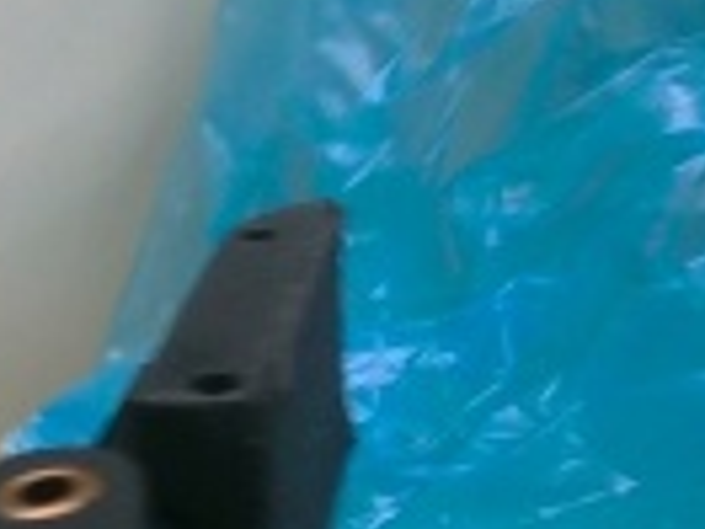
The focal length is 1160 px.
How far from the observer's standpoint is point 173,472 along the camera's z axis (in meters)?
0.073

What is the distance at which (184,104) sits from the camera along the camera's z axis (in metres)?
0.250

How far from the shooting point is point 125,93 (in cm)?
23.9

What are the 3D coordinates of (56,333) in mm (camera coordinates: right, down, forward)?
(-63, 15, 255)

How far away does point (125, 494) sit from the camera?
68mm

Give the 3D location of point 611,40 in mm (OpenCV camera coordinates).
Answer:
(37, -32, 161)

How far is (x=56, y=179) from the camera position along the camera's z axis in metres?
0.236

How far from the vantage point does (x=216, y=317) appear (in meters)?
0.084

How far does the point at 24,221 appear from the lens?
0.773 feet

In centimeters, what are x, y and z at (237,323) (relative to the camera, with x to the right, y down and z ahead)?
(-0.8, 0.4, 8.3)

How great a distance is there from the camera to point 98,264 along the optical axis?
0.254 metres

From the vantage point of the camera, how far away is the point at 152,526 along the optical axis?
70mm
